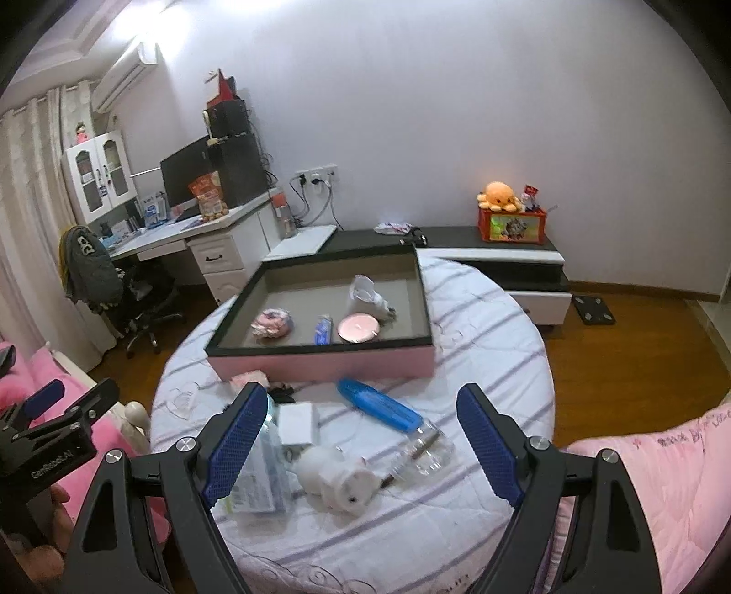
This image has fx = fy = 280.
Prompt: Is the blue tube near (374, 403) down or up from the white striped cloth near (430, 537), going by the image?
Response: up

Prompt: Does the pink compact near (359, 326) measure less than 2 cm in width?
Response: No.

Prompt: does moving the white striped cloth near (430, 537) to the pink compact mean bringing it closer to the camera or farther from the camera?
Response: farther

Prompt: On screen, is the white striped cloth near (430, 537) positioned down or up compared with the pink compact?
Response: down

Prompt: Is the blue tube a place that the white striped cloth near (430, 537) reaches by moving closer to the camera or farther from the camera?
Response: farther

